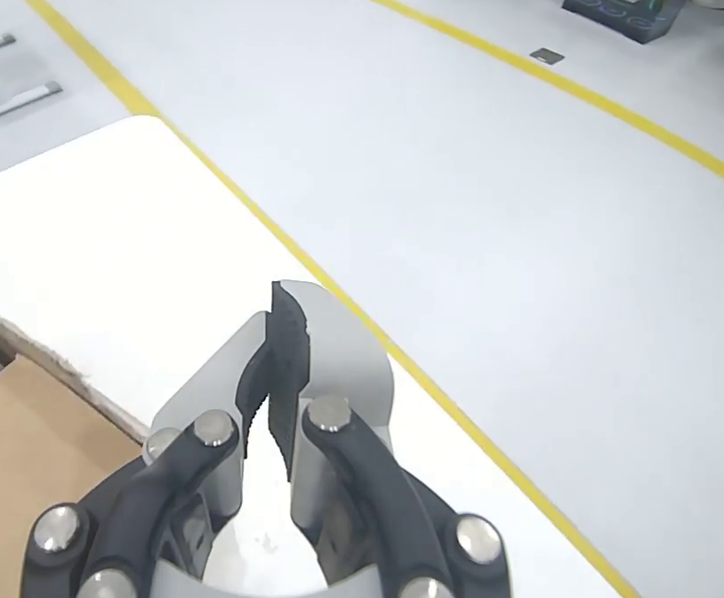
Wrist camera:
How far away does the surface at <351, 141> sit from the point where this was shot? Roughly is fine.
158 centimeters

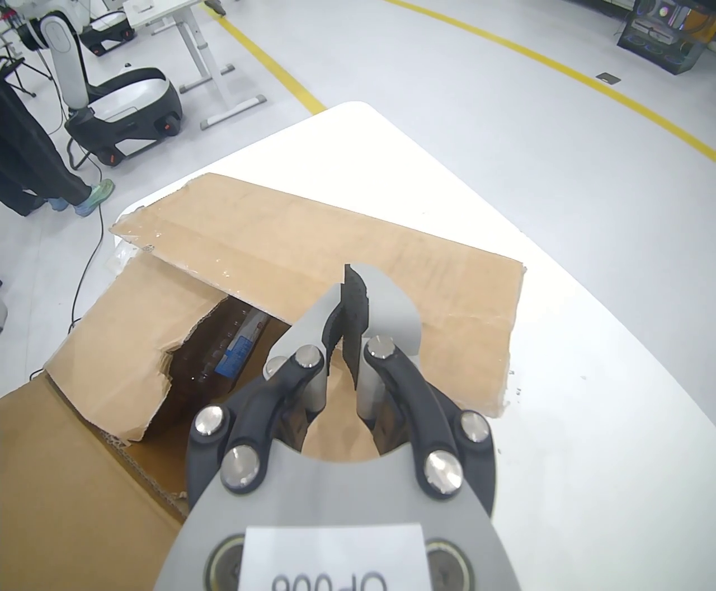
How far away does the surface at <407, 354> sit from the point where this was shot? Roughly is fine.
10 centimeters

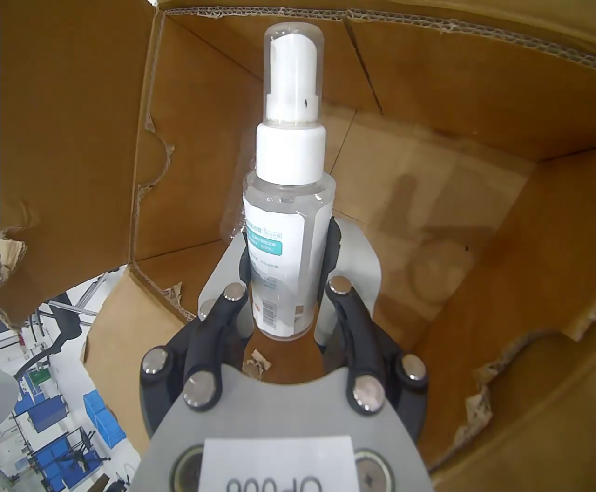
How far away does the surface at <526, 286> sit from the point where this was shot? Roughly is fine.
12 centimeters

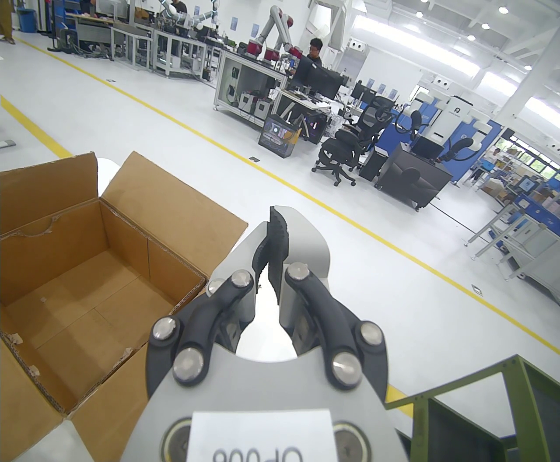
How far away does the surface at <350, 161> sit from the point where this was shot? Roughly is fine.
278 centimeters

